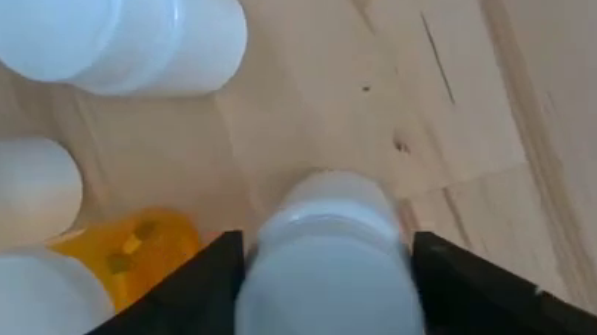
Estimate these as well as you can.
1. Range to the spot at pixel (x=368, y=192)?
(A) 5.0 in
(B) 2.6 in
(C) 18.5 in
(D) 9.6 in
A
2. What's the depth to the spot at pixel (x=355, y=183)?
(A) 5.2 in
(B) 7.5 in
A
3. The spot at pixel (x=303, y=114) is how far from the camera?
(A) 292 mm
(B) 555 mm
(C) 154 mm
C
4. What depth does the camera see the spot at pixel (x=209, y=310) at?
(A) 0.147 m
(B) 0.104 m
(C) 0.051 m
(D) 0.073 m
D
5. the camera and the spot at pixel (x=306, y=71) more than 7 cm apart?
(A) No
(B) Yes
B
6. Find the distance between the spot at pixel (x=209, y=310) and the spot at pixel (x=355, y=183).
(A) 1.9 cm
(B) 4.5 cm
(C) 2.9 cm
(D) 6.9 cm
D
